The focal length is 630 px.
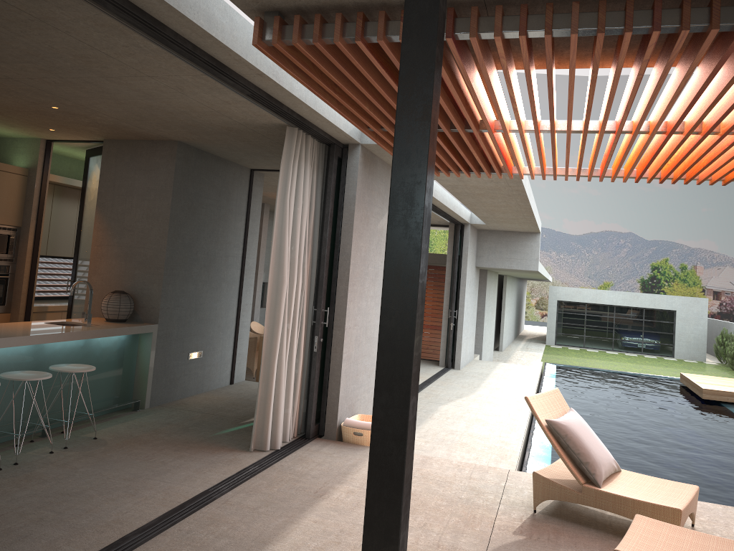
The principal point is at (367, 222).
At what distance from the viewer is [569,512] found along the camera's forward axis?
4.75m

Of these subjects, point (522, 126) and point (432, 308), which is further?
point (432, 308)

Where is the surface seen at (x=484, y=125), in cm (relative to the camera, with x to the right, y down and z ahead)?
(90, -74, 482)

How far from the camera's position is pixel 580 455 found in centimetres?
462

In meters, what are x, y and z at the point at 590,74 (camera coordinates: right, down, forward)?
(1.24, -0.82, 3.51)

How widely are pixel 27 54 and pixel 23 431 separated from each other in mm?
3070

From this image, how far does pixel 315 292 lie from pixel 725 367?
25.3 meters

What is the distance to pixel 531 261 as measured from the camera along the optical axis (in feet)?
50.0

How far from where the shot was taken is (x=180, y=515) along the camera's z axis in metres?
4.08

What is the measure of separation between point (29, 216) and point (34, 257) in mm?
507

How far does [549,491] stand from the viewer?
4641 millimetres

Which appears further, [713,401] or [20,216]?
[713,401]

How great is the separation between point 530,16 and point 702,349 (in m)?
29.5

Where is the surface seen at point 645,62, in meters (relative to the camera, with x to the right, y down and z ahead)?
(1.34, -0.77, 3.06)

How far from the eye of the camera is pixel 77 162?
927 centimetres

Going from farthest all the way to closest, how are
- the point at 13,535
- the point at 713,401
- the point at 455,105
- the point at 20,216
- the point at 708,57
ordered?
the point at 713,401 > the point at 20,216 > the point at 455,105 > the point at 13,535 > the point at 708,57

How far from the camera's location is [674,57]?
9.72ft

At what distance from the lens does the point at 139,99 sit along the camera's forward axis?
5374mm

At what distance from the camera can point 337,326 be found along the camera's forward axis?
635cm

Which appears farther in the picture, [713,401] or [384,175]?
[713,401]

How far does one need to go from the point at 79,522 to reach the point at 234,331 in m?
4.77

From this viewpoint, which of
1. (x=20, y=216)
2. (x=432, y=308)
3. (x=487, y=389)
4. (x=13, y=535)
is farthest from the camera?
(x=432, y=308)

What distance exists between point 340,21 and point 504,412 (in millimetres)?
8038
